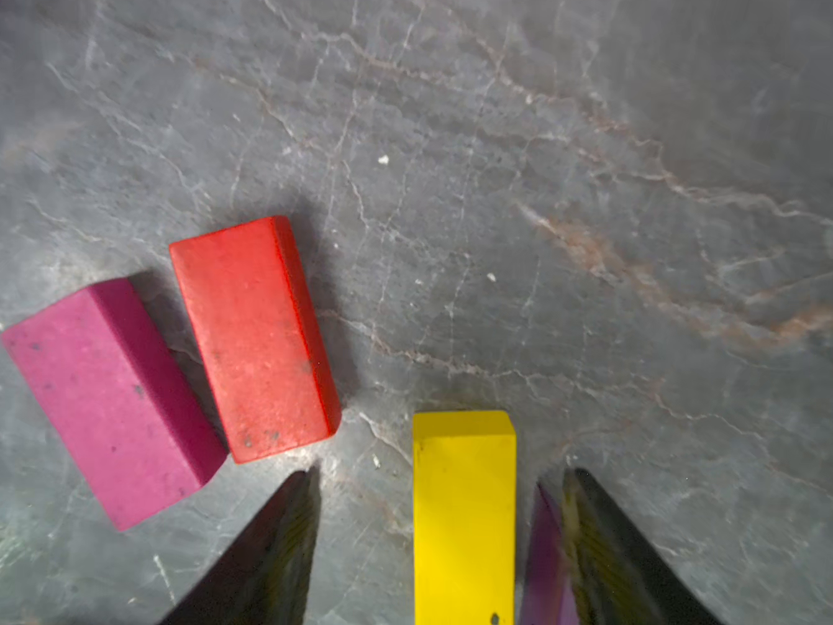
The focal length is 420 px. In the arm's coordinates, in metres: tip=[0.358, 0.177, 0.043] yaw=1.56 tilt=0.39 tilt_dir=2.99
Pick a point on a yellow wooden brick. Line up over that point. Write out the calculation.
Yellow wooden brick: pixel (466, 449)
Spot straight below the gripper: (437, 437)
Error right in the picture ~ 0.008 m
Error up in the picture ~ -0.004 m
Picture right, in the arm's axes = (cos(yaw), sin(yaw)) = (cos(1.56), sin(1.56)) = (0.011, 1.000)
Picture up, in the arm's axes = (-sin(yaw), cos(yaw)) = (-1.000, 0.011)
Move = error right * picture right + error up * picture up = 0.008 * (0.011, 1.000) + (-0.004) * (-1.000, 0.011) = (0.004, 0.008) m
New position = tip + move = (0.358, 0.177) + (0.004, 0.008) = (0.362, 0.185) m
Distance to move = sqrt(0.004**2 + 0.008**2) = 0.009 m
Already lined up (within 0.02 m)? 0.009 < 0.02, so yes
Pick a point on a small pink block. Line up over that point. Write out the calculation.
Small pink block: pixel (89, 353)
Spot straight below the gripper: (437, 437)
Error right in the picture ~ -0.094 m
Error up in the picture ~ 0.023 m
Picture right, in the arm's axes = (cos(yaw), sin(yaw)) = (cos(1.56), sin(1.56)) = (0.011, 1.000)
Picture up, in the arm's axes = (-sin(yaw), cos(yaw)) = (-1.000, 0.011)
Move = error right * picture right + error up * picture up = -0.094 * (0.011, 1.000) + 0.023 * (-1.000, 0.011) = (-0.024, -0.094) m
New position = tip + move = (0.358, 0.177) + (-0.024, -0.094) = (0.334, 0.083) m
Distance to move = sqrt((-0.024)**2 + (-0.094)**2) = 0.097 m
Already lined up (within 0.02 m)? 0.097 >= 0.02, so no
